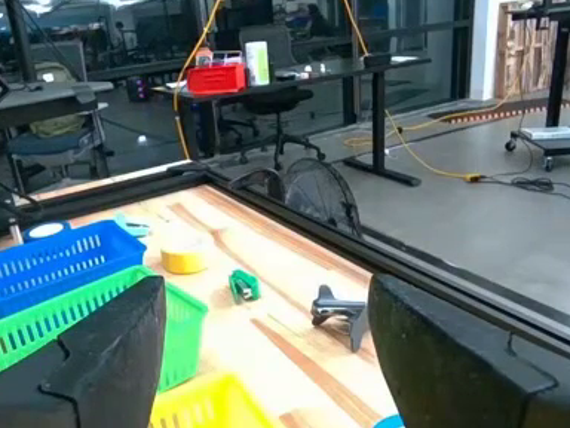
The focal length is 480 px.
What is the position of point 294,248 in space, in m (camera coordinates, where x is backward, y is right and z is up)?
(-0.561, 0.009, -0.040)

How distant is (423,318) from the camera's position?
0.09m

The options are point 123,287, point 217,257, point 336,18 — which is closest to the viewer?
point 123,287

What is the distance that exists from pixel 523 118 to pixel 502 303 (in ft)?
15.77

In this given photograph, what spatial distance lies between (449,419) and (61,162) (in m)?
3.59

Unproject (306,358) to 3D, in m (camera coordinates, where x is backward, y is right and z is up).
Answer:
(-0.377, 0.015, -0.112)

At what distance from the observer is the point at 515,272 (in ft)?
7.18

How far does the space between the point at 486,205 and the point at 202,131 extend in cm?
199.5

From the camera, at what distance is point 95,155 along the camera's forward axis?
11.202 ft

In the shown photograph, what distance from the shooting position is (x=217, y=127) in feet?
11.81

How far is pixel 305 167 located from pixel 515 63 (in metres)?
3.96

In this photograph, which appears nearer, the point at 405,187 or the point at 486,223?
the point at 486,223

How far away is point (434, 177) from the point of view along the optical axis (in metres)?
3.42

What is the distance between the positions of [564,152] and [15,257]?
134.74 inches

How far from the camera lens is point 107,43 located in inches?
132.36

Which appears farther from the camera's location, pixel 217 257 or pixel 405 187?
pixel 405 187

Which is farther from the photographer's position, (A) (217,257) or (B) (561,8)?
(B) (561,8)

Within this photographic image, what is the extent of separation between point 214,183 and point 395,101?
4.52 metres

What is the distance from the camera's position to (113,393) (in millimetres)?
69

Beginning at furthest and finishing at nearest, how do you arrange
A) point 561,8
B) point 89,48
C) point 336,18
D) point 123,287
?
point 336,18 > point 89,48 > point 561,8 > point 123,287

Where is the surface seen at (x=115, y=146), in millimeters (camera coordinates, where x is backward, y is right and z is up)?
(-3658, -1348, 535)

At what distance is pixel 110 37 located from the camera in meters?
3.36

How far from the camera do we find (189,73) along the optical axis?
2.53 metres
